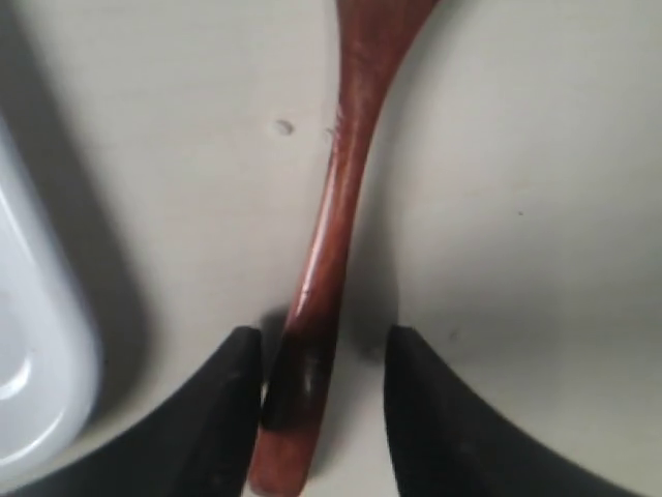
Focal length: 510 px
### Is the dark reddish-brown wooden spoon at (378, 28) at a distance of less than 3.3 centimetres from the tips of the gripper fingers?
nope

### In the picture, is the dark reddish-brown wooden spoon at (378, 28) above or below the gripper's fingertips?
above

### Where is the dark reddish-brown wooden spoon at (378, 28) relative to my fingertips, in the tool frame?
right by 1.0 centimetres, then up by 7.3 centimetres, then forward by 0.5 centimetres

